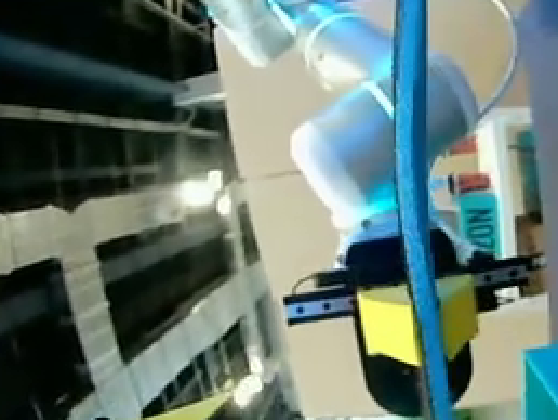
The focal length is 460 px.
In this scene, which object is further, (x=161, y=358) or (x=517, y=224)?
(x=161, y=358)

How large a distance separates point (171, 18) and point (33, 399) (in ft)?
20.56

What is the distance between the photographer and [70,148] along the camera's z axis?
5.90 metres

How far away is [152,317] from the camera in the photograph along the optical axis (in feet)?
23.86

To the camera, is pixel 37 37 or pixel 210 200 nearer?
pixel 37 37

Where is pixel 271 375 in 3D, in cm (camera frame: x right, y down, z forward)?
(-26.2, 321.1, 863.1)

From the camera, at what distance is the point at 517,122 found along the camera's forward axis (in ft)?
5.04

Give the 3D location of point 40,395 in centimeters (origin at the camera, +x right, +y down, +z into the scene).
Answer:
(-329.1, 225.1, 506.3)

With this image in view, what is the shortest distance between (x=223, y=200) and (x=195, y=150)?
106.6 centimetres

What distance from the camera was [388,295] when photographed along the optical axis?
172 mm

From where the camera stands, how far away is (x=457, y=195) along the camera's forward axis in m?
1.65

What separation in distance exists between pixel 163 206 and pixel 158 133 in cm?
122.7

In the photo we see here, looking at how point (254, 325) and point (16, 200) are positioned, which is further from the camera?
point (254, 325)

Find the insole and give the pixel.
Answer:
(418, 221)

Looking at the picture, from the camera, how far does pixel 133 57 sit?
6.76 m

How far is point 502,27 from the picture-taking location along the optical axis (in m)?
1.81

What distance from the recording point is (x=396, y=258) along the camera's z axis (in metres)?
0.24

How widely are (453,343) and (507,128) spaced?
5.411 feet
